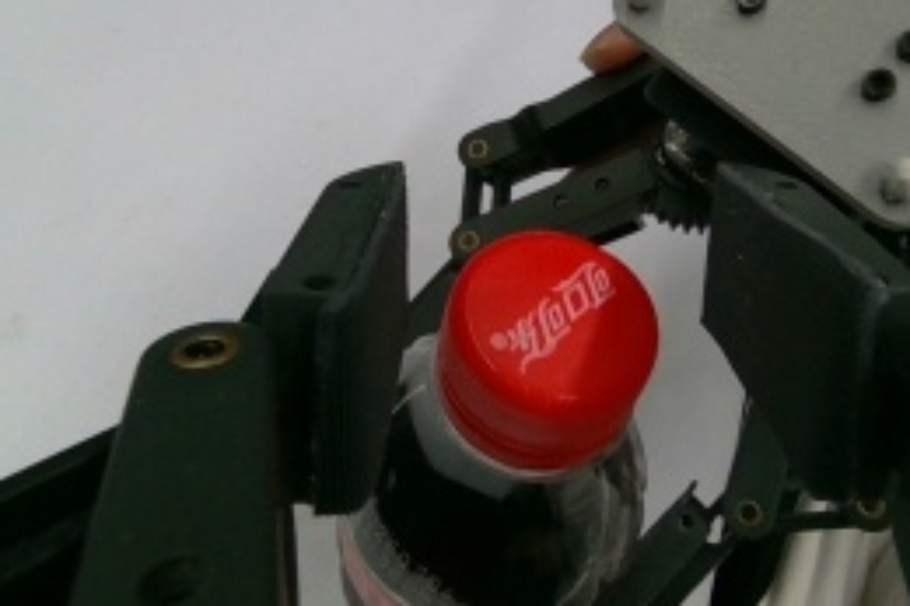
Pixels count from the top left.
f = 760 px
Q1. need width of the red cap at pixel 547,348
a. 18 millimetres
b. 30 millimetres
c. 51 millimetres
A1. b.

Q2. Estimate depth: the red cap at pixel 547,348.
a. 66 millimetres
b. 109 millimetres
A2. b.

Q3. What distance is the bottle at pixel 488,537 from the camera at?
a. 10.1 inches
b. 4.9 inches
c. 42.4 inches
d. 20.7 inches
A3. b.

